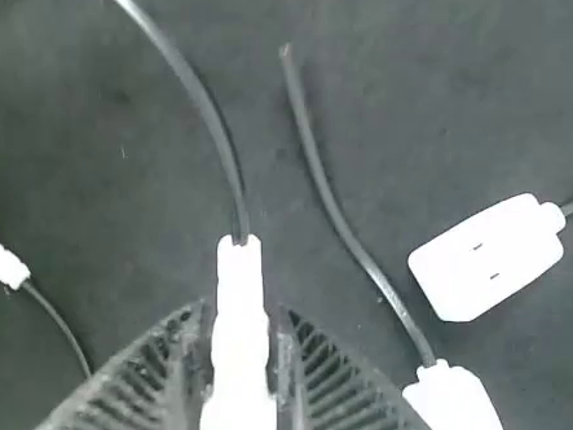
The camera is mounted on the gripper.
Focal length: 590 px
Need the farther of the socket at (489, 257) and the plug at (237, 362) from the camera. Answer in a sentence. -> Between the socket at (489, 257) and the plug at (237, 362), the greater distance from the camera belongs to the socket.
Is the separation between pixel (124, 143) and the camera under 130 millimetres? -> No
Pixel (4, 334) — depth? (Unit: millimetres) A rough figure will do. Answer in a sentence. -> By my estimate, pixel (4, 334) is 219 millimetres from the camera.
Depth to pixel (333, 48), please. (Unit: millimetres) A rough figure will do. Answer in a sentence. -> From the viewpoint of this photo, pixel (333, 48) is 227 millimetres away.
